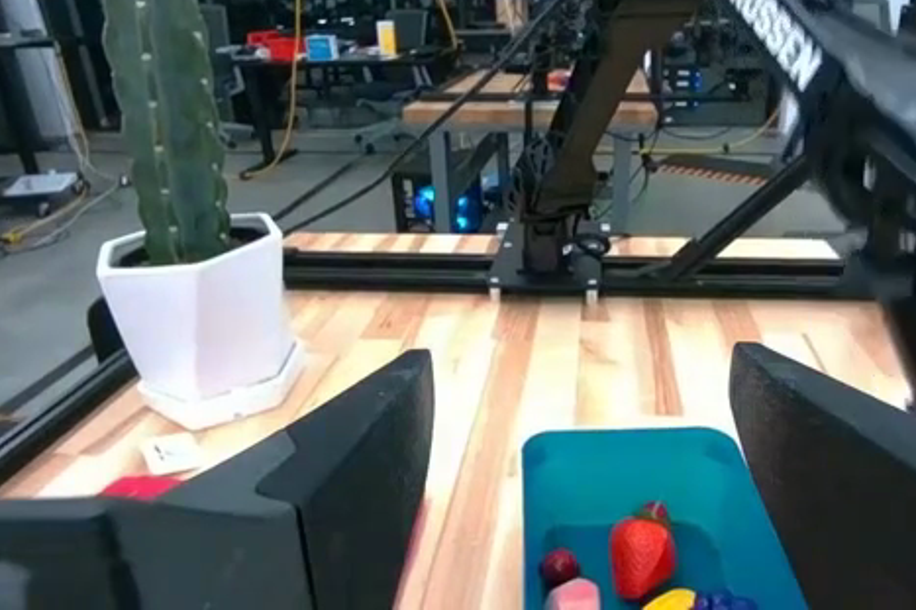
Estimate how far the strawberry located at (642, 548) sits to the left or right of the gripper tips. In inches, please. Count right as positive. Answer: 2.2
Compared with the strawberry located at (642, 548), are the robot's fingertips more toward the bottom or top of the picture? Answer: top
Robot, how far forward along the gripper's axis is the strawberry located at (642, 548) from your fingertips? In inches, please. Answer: 7.1
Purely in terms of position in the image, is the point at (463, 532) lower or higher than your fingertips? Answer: lower
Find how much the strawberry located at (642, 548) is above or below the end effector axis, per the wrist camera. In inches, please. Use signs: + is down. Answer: 8.4
